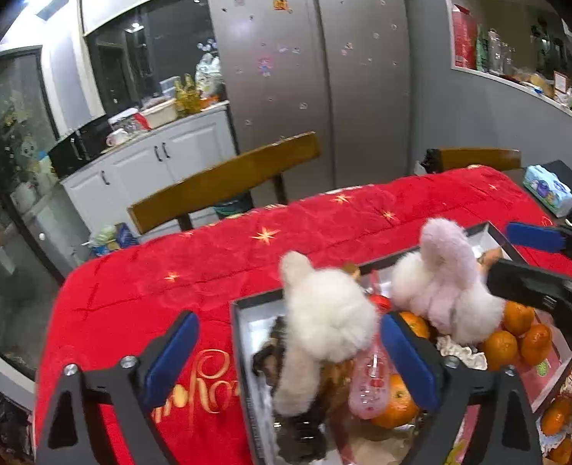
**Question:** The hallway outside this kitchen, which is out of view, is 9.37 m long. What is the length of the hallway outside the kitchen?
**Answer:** 9.37 m

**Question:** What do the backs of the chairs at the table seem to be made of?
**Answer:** Brown wood

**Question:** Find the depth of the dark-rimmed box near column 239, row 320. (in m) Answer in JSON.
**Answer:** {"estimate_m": 0.186}

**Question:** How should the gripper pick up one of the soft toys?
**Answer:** Close gently around its body and lift it straight up so nothing beside it gets dragged along.

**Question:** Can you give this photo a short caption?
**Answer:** Robot grippers reach toward a tray of soft toys and fruit on a festive kitchen table.

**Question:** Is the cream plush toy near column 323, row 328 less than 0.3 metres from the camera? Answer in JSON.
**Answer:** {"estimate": true}

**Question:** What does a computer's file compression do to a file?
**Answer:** Makes it take up less storage

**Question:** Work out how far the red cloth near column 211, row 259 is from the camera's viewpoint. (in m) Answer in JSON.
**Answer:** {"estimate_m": 0.290}

